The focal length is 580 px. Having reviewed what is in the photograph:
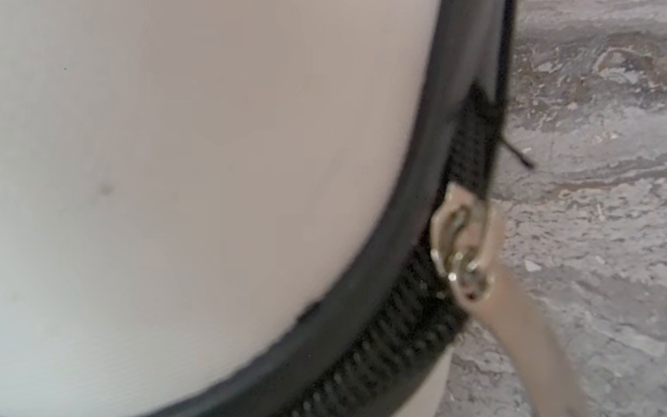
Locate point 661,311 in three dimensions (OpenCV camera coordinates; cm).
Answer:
(8.7, 2.8, 19.2)

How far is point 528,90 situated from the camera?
244mm

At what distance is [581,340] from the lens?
18.9 cm

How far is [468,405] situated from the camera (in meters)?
0.182

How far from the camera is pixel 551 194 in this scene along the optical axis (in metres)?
0.218

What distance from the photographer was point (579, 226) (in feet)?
0.688

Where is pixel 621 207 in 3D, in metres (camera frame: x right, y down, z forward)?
(0.085, 0.000, 0.212)

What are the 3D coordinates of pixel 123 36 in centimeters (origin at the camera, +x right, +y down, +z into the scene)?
(-1.7, -1.3, 4.6)

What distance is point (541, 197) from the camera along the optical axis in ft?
0.715

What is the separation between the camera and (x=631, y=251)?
0.666ft

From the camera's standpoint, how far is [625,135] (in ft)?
0.743

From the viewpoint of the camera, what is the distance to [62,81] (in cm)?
4.4
